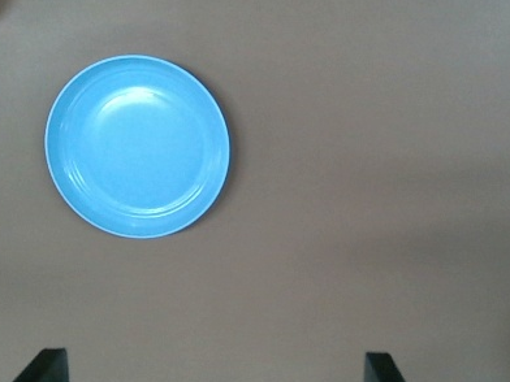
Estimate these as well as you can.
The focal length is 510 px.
Edge to edge, the blue plate at (137, 133) spans 197 mm.
The distance between the lens and the blue plate at (137, 133) is 553 mm.
